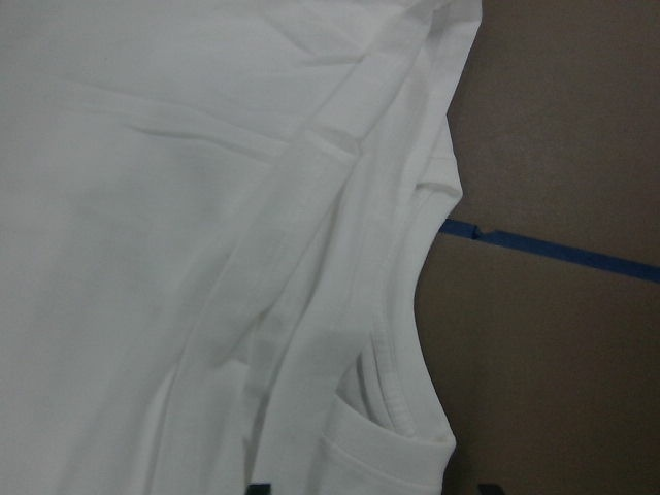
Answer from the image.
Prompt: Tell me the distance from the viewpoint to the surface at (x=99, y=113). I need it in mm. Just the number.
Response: 317

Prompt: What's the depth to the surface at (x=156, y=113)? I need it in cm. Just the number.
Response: 31.8

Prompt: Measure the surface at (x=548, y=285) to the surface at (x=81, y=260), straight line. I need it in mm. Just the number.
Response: 274

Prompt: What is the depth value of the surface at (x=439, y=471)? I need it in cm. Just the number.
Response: 24.2

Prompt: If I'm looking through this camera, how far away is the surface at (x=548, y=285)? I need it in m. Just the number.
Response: 0.282

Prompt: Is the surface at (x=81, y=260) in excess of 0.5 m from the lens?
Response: Nope

